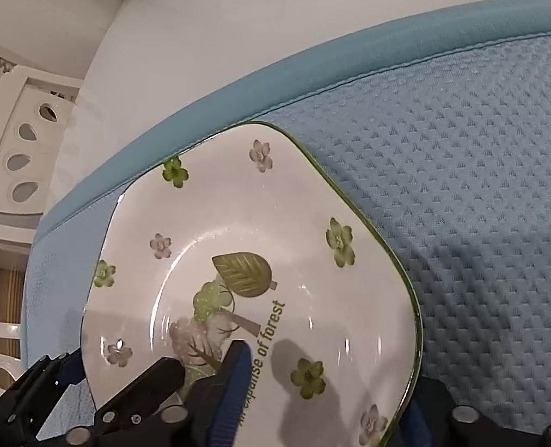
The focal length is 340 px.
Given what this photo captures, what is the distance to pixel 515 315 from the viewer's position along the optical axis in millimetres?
83

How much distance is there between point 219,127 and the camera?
182 mm

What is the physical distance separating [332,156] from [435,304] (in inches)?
2.84

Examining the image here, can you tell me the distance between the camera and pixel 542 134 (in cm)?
9.0

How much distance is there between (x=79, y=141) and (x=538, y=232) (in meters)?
0.491

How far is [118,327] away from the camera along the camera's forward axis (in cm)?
17.4

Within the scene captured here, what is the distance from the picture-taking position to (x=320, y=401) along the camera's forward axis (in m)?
0.105

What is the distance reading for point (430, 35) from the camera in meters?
0.124

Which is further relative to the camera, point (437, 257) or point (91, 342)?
point (91, 342)

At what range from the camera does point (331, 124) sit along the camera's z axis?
0.141 meters

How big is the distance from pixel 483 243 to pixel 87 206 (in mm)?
290

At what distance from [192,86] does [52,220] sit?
0.221m

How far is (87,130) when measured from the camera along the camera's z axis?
0.388 metres

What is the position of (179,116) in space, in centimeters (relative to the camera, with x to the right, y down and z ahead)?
(-6.5, -7.3, 21.1)

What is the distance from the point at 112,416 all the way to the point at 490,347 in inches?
6.20

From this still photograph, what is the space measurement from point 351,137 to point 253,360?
0.101m

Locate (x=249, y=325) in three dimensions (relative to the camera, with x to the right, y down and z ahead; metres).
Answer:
(-0.012, 0.042, 0.135)

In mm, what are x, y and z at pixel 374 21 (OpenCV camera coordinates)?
(54, -123, 167)

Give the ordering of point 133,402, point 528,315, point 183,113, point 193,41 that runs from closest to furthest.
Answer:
point 528,315, point 133,402, point 183,113, point 193,41

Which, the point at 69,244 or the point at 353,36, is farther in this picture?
the point at 69,244

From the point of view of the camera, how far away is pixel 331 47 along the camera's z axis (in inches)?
6.08

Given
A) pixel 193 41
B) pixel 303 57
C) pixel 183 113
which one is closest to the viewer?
pixel 303 57

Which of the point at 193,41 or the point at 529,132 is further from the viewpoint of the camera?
the point at 193,41
